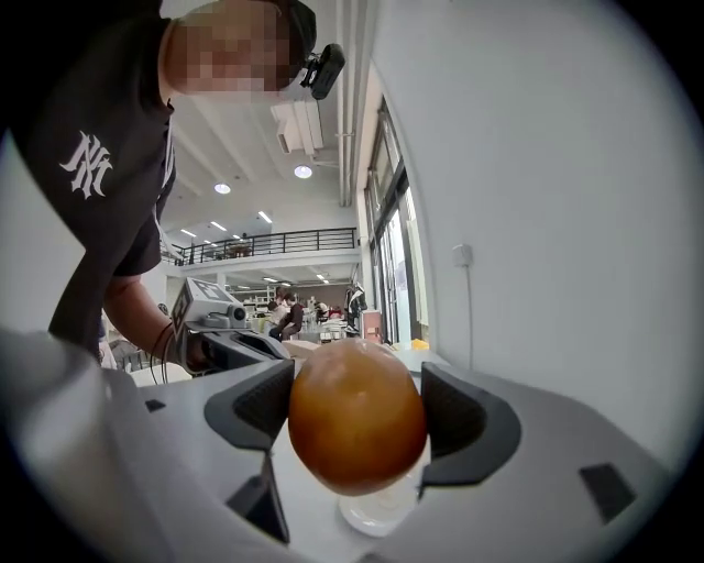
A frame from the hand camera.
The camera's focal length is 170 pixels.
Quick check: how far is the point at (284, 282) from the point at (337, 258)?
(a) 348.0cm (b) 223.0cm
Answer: b
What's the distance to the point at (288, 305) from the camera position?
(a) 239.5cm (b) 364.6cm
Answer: b
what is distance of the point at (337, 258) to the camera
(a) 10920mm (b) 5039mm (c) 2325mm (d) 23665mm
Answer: b
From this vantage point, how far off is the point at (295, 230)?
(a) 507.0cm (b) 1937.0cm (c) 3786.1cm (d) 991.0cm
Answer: a
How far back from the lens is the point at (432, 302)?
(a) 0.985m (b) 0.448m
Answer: a
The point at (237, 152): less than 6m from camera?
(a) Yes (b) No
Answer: a
